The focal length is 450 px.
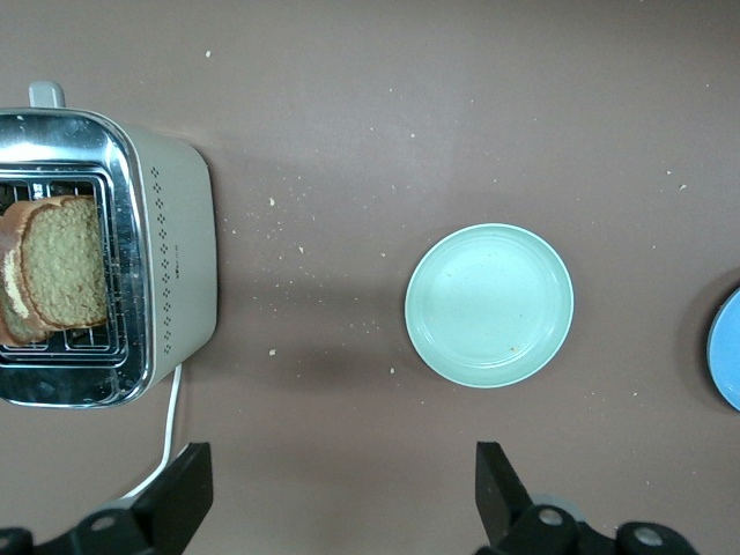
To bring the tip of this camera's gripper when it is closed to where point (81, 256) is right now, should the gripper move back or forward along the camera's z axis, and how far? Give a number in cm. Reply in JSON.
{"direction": "forward", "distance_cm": 19.6}

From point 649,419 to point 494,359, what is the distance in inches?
8.90

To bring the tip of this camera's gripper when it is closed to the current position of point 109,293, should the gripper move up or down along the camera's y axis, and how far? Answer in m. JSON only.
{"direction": "up", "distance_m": 0.054}

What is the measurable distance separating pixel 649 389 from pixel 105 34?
77.9cm

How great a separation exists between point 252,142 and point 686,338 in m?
0.583

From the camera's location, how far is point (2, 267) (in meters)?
0.312

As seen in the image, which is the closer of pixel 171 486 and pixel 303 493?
pixel 171 486

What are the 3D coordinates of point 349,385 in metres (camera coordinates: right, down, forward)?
(-0.031, 0.131, 0.570)

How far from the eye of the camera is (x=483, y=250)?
532 mm

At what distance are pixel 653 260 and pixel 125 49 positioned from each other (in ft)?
2.184

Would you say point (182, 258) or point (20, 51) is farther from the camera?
point (20, 51)

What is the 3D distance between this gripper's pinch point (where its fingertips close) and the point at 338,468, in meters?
0.467

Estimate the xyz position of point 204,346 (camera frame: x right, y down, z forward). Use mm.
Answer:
(-213, 80, 560)

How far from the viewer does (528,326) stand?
0.549m

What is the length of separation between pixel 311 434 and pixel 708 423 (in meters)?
0.518

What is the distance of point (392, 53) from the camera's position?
50.0cm

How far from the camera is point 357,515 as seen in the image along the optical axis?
604 millimetres

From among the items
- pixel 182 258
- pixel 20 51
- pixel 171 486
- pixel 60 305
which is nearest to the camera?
pixel 171 486

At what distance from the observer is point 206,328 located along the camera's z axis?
0.512 metres

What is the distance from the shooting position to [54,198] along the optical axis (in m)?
0.343

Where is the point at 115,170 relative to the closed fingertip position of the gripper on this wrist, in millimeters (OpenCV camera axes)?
(-191, -150, 182)

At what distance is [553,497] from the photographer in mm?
572

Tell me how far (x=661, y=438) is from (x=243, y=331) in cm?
56.1

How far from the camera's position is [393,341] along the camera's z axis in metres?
0.560

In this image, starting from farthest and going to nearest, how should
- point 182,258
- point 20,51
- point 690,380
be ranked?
point 690,380
point 20,51
point 182,258

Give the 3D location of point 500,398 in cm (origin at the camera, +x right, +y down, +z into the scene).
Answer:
(16.2, 14.9, 57.3)

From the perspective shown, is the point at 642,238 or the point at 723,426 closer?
the point at 642,238
